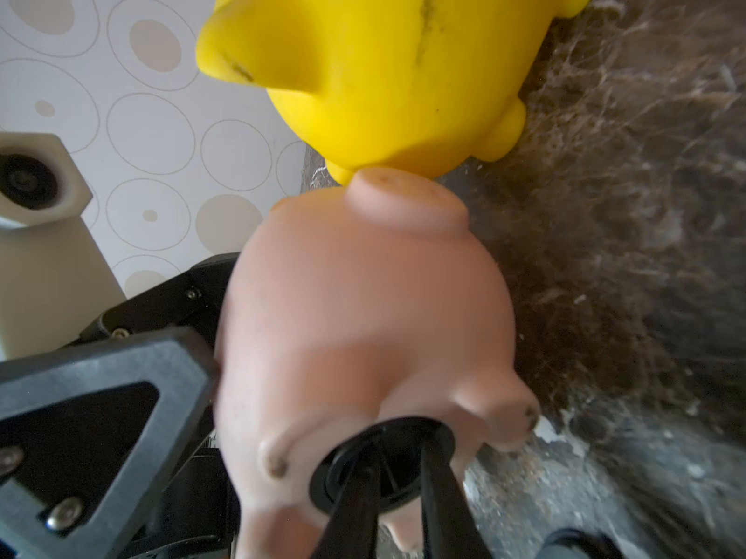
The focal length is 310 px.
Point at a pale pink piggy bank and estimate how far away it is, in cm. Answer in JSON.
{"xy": [367, 324], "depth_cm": 7.5}
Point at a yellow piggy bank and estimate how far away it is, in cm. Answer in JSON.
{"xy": [391, 80], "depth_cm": 9.1}
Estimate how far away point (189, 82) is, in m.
0.47
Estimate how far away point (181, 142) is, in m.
0.48
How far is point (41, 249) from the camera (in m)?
0.13
